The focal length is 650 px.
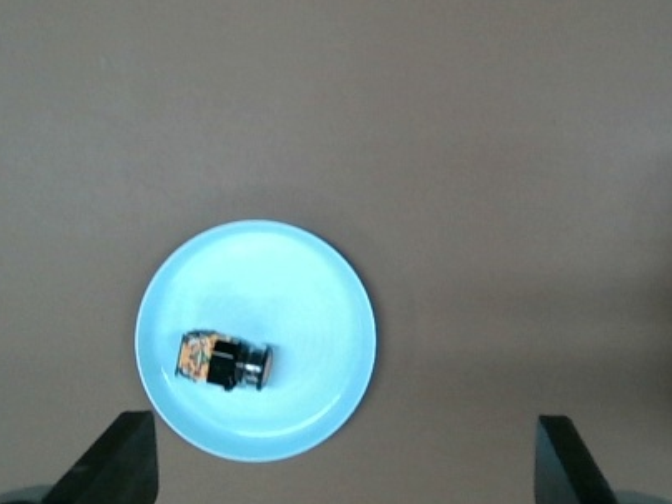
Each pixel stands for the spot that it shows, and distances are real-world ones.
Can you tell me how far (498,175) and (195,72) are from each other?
10.22 inches

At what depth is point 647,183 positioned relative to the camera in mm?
508

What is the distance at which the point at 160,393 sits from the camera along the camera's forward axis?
1.729 ft

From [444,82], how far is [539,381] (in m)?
0.26

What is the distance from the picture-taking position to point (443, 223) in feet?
1.70

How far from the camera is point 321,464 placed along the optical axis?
0.53 meters

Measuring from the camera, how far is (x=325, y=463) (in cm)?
53.4

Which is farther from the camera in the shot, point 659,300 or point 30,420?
point 30,420

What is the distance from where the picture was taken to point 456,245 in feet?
1.70

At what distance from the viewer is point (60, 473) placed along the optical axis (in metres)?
0.55

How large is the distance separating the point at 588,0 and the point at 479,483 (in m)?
0.41

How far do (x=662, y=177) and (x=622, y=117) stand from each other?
0.06 m

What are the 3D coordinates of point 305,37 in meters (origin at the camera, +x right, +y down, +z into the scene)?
(-0.025, -0.175, 0.517)

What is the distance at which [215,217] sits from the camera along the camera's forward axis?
1.735 ft

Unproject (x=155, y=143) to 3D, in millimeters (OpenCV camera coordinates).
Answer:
(-145, -88, 528)

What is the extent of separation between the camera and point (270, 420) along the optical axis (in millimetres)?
530

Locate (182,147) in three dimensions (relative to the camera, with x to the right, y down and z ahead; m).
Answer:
(-0.124, -0.085, 0.527)

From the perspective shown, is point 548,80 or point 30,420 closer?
point 548,80

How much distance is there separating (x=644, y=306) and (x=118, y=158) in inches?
17.50

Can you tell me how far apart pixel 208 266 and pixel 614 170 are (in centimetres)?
33.8
